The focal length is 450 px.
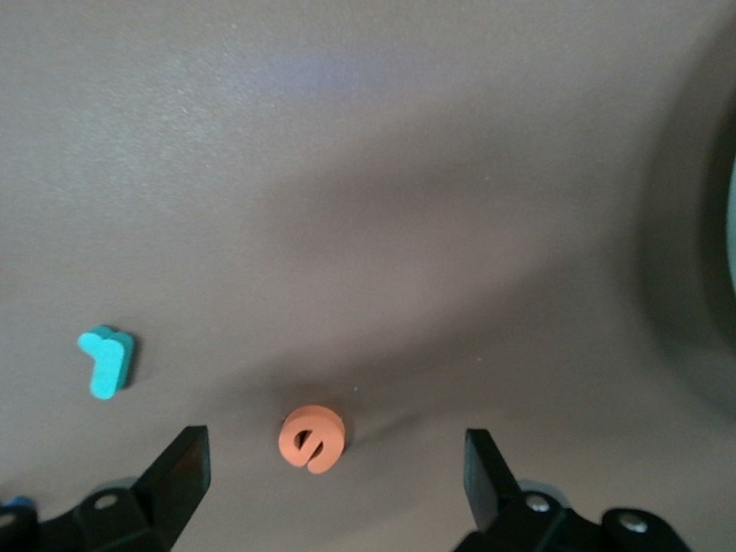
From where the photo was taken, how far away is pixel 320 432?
0.572 feet

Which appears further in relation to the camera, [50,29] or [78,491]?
[78,491]

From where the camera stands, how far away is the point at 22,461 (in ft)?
0.602

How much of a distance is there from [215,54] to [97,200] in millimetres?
66

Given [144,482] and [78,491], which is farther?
[78,491]

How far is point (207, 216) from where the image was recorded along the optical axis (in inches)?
6.19

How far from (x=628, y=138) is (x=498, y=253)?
0.058 meters

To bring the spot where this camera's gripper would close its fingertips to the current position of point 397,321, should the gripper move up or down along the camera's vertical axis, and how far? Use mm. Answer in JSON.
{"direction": "up", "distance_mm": 43}

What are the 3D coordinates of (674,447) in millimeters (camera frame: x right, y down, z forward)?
(129, 72, 186)

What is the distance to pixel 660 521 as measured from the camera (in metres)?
0.097

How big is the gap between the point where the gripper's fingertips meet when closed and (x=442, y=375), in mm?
46

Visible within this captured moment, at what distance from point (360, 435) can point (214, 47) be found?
152 millimetres

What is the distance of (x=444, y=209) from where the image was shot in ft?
0.519

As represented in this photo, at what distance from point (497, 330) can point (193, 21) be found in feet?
0.491

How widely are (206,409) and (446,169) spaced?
13.2 centimetres

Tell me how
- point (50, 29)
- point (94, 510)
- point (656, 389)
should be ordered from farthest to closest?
point (656, 389)
point (50, 29)
point (94, 510)

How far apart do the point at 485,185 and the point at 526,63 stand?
0.134ft

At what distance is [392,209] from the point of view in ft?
0.518

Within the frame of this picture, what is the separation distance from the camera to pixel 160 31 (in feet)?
0.463

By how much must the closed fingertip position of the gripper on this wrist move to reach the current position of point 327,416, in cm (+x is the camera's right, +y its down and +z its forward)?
(-0.6, -0.5, 1.1)

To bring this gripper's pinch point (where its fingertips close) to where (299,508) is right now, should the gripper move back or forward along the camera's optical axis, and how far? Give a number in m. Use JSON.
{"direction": "forward", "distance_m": 0.029}

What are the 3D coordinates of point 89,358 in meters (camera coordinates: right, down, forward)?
(-0.109, 0.031, 0.171)

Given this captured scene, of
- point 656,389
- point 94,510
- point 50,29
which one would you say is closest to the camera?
point 94,510

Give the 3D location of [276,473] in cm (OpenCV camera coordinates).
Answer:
(-4.0, 8.3, 18.7)

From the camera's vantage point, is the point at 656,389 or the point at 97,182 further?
the point at 656,389

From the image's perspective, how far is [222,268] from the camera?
16.2cm

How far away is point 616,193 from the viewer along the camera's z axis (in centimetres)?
15.7
